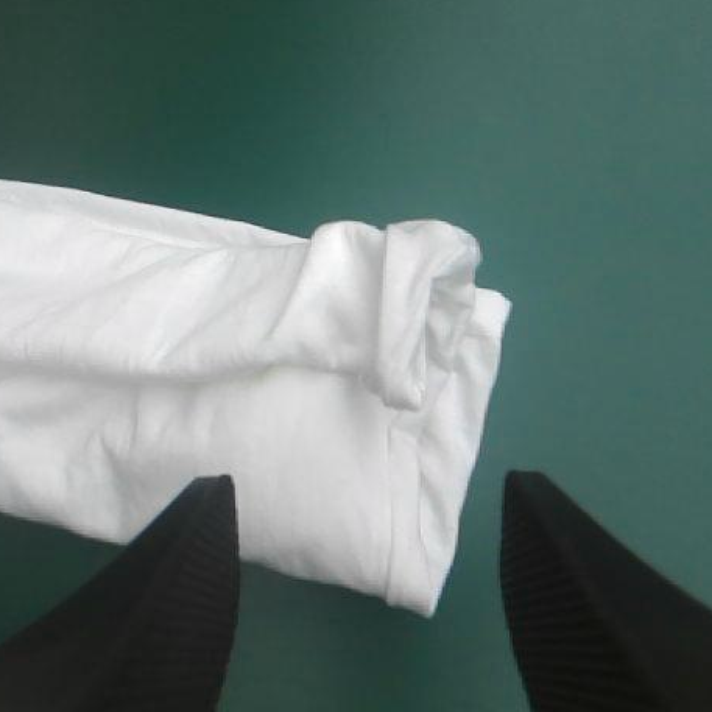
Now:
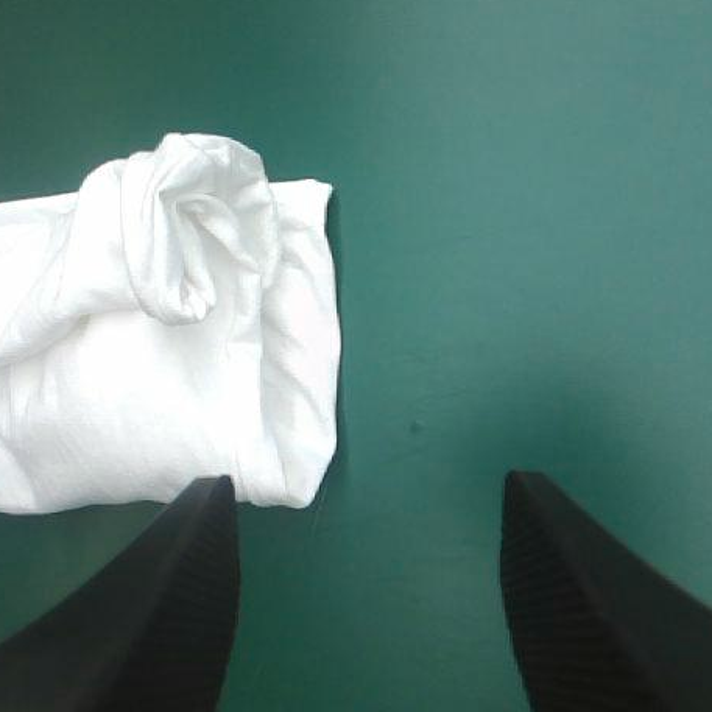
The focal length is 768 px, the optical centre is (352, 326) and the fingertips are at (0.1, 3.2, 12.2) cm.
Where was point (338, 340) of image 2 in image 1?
[474, 453]
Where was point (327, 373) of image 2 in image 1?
[459, 483]
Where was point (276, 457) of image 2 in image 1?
[424, 560]
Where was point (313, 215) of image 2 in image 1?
[494, 327]
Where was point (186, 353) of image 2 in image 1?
[360, 430]
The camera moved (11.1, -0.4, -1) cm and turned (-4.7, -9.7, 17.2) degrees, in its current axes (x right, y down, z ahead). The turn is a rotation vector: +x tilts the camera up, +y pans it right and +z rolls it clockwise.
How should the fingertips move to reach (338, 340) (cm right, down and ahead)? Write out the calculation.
In image 1: (474, 453)
Lens distortion: small
Corrected for the turn = (474, 453) rotated by (4.7, 9.7, -17.2) degrees = (633, 331)
Disparity in x = 633 − 338 = 295 px
Pixels from centre = 633 − 352 = 281 px
Depth = (focal length × move right − pixels from centre × move ahead) ÷ disparity = (768 × 11.1 − 281 × (-1)) ÷ 295 = (8524.8 − (-281)) ÷ 295 = 8805.8 ÷ 295 = 29.9 cm
Right of the camera = (x − centre x) × depth ÷ focal length = (338 − 352) × 29.9 ÷ 768 = -0.5 cm
Down from the camera = (y − centre y) × depth ÷ focal length = (340 − 326) × 29.9 ÷ 768 = 0.5 cm
Offset = (right, down, depth) − fingertips = (-0.5, 0.5, 29.9) − (0.1, 3.2, 12.2) = (-0.6, -2.7, 17.7) cm
Between the fingers? no
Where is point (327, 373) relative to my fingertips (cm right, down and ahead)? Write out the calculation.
In image 1: (459, 483)
Lens distortion: small
Corrected for the turn = (459, 483) rotated by (4.7, 9.7, -17.2) degrees = (626, 365)
Disparity in x = 626 − 327 = 299 px
Pixels from centre = 626 − 352 = 274 px
Depth = (focal length × move right − pixels from centre × move ahead) ÷ disparity = (768 × 11.1 − 274 × (-1)) ÷ 299 = (8524.8 − (-274)) ÷ 299 = 8798.8 ÷ 299 = 29.4 cm
Right of the camera = (x − centre x) × depth ÷ focal length = (327 − 352) × 29.4 ÷ 768 = -1.0 cm
Down from the camera = (y − centre y) × depth ÷ focal length = (373 − 326) × 29.4 ÷ 768 = 1.8 cm
Offset = (right, down, depth) − fingertips = (-1.0, 1.8, 29.4) − (0.1, 3.2, 12.2) = (-1.1, -1.4, 17.2) cm
Between the fingers? no
